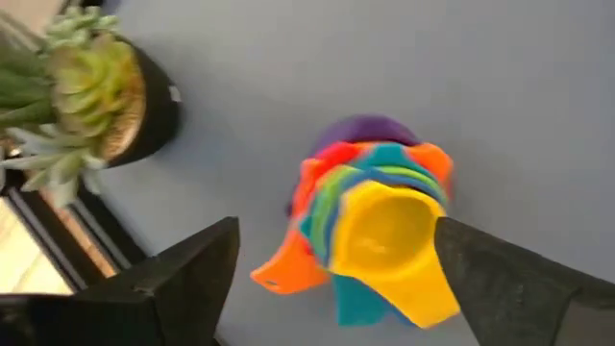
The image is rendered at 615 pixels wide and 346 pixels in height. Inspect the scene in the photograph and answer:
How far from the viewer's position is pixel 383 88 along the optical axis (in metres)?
0.218

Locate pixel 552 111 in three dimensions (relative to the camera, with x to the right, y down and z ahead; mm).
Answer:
(149, -40, 190)

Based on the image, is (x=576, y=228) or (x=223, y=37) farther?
(x=223, y=37)

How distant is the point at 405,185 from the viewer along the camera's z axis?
145 millimetres

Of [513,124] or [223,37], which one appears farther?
[223,37]

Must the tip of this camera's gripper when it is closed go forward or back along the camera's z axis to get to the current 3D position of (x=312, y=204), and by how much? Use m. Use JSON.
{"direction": "forward", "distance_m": 0.047}

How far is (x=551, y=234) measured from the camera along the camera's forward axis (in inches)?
7.62

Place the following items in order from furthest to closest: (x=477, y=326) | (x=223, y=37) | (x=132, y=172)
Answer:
(x=132, y=172)
(x=223, y=37)
(x=477, y=326)

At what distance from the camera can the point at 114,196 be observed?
29.3cm

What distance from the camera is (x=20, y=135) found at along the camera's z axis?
7.73 inches

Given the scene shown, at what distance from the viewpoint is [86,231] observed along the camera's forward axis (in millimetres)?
279

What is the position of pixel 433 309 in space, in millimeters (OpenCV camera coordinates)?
(62, 67, 154)

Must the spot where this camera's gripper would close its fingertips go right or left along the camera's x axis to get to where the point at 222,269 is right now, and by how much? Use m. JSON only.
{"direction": "left", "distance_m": 0.036}

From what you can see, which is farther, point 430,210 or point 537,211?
point 537,211

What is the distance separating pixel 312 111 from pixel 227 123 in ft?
0.240

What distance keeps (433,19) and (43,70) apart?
0.854 feet

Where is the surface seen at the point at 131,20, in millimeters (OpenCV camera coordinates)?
(-161, -140, 277)

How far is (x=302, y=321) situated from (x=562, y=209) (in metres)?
0.197

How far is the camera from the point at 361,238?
14.6 cm

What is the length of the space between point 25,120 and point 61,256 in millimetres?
150

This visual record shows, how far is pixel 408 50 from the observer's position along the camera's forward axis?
21.2 cm

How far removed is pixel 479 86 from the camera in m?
0.201

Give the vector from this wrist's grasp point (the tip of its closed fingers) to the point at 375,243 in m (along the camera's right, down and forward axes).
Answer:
(0.021, 0.013, 0.039)

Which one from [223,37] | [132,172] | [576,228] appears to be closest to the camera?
[576,228]

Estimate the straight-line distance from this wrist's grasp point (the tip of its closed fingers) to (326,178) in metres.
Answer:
0.051

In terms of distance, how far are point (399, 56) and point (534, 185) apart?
12.1 cm

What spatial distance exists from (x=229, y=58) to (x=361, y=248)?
0.189 metres
